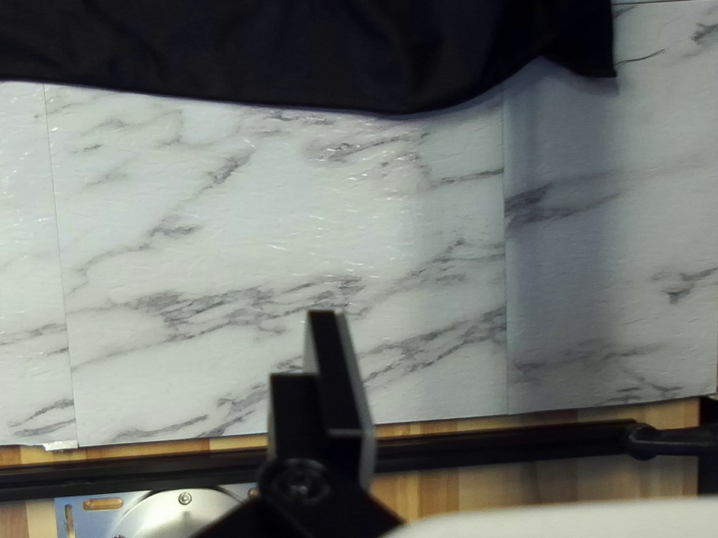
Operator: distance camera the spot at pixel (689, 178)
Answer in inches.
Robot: 23.5
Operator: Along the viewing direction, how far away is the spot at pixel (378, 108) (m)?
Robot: 0.544
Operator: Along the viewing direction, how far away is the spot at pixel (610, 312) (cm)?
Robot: 59.8
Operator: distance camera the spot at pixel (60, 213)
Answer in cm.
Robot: 51.0
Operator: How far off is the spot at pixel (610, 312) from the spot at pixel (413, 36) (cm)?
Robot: 24.0
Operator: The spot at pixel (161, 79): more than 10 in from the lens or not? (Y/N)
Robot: Y.
